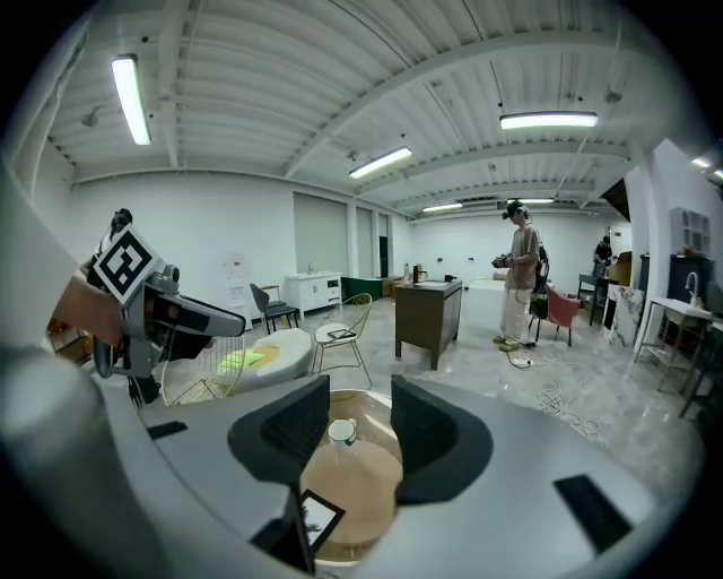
Depth reading at the white cup at (339, 431), in metres? Just the number.
0.39
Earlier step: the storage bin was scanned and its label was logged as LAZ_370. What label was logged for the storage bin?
LAZ_370
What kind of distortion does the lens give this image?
Fisheye distortion, with curved lines and dark corners
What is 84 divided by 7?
12
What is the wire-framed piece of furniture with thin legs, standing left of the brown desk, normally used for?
It is a chair, used for sitting on.
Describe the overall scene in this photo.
A wide-angle view shows a large white room with a beamed ceiling, scattered chairs, tables and cabinets. Dark gripper jaws are in the foreground above a round table, and a person wearing a headset stands further back near a brown desk. Another gripper-like device with a black and white square marker is on the left.
